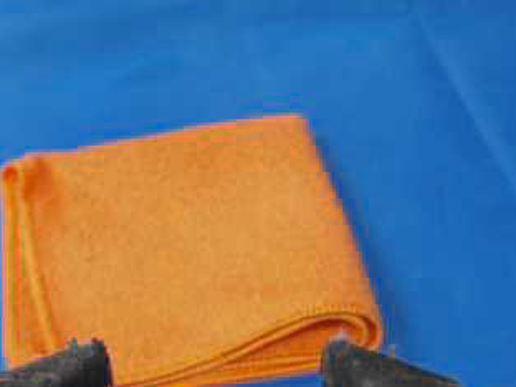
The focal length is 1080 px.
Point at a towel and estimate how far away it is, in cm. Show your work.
Pixel: (194, 247)
Endpoints: (4, 290), (352, 235)
Size in pixels = √((352 - 4)² + (290 - 235)²) = 352 px
Actual size ≈ 14.7 cm
Distance = focal length × actual size / size in pixels = 1080 × 14.7 / 352 = 45.1 cm
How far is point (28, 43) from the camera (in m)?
0.59
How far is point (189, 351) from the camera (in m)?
0.41
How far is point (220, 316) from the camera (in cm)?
42.1
